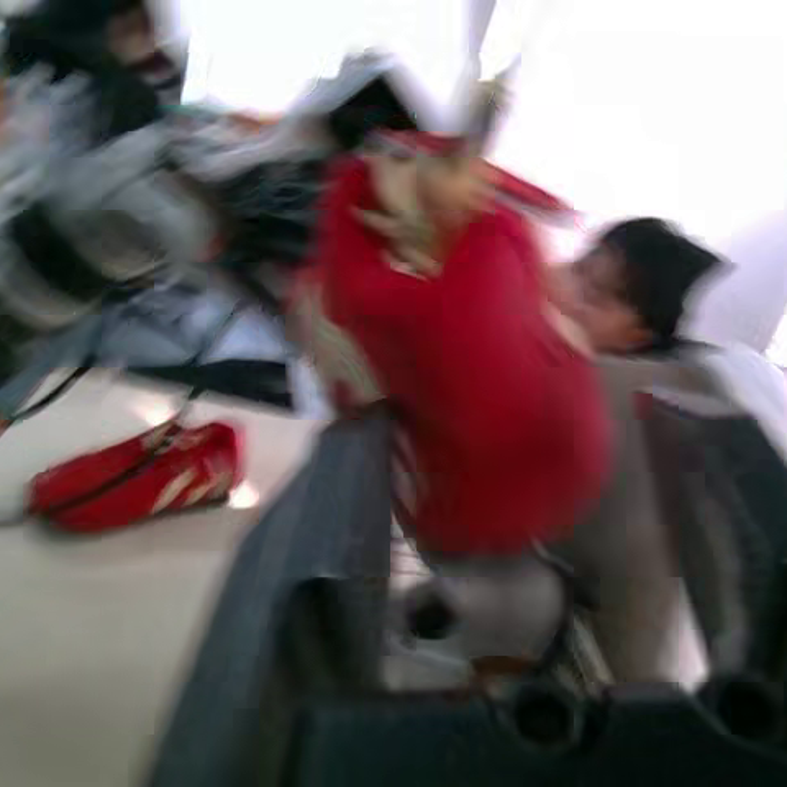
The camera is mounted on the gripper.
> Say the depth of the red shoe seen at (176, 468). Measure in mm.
I'd estimate 507 mm.
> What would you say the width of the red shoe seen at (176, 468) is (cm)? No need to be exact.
That'd be about 6 cm.
